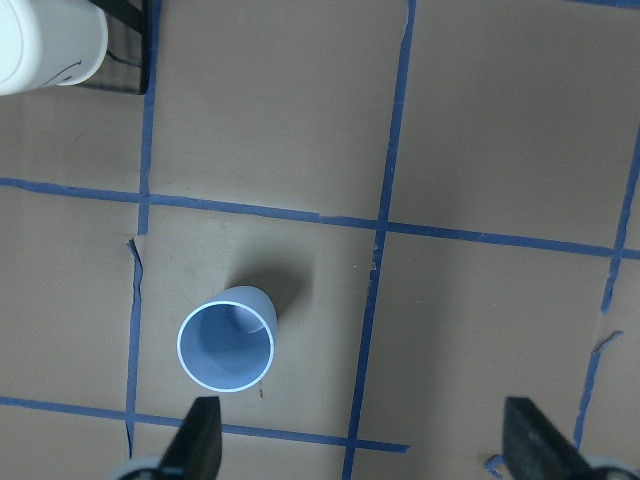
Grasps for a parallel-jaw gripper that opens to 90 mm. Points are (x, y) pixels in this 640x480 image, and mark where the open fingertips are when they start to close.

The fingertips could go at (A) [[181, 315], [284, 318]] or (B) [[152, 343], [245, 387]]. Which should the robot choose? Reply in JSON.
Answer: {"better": "A", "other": "slips"}

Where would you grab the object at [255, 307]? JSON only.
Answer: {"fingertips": [[187, 309], [277, 360]]}

